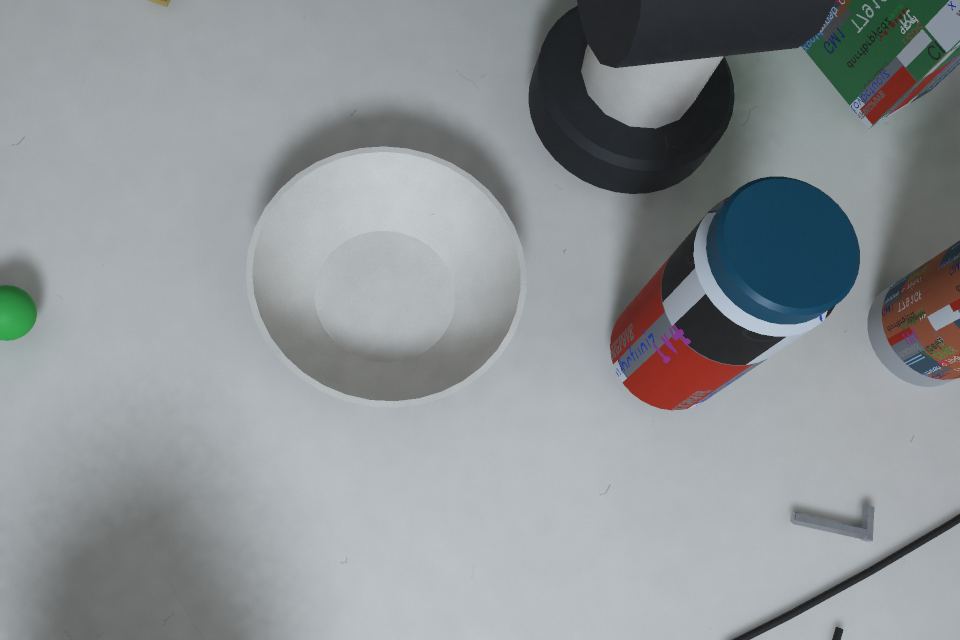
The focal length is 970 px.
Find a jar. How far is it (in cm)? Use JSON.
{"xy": [736, 292], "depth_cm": 36.1}
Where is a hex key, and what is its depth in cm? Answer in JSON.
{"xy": [839, 526], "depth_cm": 48.1}
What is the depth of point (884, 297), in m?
0.517
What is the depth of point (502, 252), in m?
0.479
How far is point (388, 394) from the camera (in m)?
0.450
